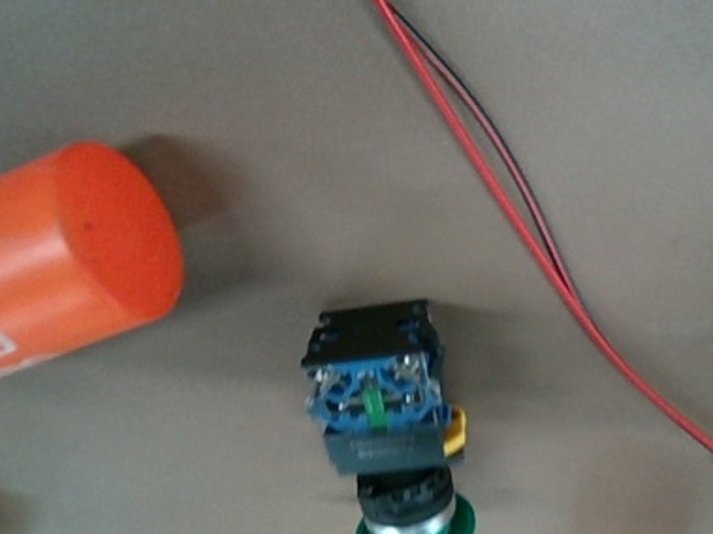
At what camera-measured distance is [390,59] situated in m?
0.180

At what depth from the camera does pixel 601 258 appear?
0.644ft

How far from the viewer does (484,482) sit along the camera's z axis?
9.43 inches

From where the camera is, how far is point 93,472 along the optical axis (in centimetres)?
25.7

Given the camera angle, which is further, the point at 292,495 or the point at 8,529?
the point at 8,529

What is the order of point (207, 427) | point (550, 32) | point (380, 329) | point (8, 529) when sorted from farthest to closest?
1. point (8, 529)
2. point (207, 427)
3. point (380, 329)
4. point (550, 32)

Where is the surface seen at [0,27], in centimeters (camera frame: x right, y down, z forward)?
(-8.6, -5.8, 18.9)

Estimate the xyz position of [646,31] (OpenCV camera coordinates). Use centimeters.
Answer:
(6.8, -5.6, 16.8)

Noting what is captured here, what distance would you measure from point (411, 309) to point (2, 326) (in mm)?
102

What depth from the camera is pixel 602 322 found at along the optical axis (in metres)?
0.206

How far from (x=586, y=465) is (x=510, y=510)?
1.26 inches

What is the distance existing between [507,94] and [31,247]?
11.5 centimetres

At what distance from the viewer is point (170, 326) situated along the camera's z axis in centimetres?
22.5

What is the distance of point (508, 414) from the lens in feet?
0.740

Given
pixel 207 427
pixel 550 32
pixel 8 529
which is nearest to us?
pixel 550 32

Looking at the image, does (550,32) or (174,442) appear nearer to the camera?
(550,32)

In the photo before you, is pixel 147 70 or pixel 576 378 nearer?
pixel 147 70

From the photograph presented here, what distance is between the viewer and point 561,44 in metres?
0.172

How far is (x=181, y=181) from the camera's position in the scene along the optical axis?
0.665 feet

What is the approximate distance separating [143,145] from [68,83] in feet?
0.075

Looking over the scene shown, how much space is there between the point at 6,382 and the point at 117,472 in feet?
0.154

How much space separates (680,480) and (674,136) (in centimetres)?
11.9

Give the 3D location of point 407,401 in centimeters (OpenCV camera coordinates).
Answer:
(1.4, 3.6, 19.4)
